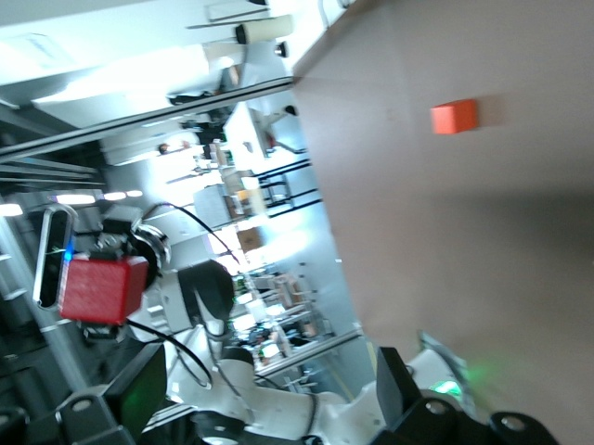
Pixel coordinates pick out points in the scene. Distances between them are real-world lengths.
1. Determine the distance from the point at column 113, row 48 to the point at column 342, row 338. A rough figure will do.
280 cm
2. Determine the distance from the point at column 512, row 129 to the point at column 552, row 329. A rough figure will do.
36 cm
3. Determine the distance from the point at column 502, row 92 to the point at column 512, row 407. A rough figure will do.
68 cm
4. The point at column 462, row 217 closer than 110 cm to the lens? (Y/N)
Y
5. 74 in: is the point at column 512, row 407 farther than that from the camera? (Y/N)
N
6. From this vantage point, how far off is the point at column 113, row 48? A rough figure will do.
283 cm
